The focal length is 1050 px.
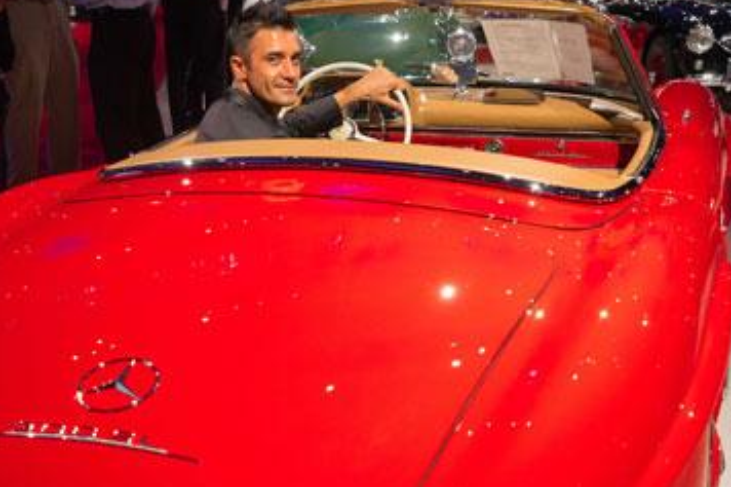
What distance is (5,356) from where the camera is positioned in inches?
73.9

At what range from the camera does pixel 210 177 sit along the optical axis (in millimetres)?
2445

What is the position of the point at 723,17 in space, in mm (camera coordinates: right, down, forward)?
(2649, -1669, 7672)

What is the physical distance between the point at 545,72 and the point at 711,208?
97cm

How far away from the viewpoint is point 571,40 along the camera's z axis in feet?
11.0

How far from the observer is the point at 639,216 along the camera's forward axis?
237cm

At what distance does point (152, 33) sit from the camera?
5393mm

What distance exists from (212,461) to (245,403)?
14cm

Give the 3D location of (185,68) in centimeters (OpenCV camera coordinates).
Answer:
(-114, -111, 662)

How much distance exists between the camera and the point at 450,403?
170 centimetres

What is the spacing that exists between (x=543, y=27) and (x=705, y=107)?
0.73 metres

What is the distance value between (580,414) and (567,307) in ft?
1.02

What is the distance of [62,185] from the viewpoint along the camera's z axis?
2.77 meters

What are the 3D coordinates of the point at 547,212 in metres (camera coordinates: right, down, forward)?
(0.40, -0.07, 2.28)

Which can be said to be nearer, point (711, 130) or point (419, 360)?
point (419, 360)

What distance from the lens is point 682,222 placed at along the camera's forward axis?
238cm

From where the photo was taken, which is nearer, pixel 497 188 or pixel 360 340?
pixel 360 340

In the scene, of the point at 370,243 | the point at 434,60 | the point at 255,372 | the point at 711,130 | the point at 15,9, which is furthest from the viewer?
the point at 15,9

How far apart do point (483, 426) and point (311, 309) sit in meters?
0.43

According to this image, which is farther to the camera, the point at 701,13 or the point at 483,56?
the point at 701,13

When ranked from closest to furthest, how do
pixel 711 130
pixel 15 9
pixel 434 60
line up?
1. pixel 711 130
2. pixel 434 60
3. pixel 15 9

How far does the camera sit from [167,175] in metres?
2.51

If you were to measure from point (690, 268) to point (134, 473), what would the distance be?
1.23 m
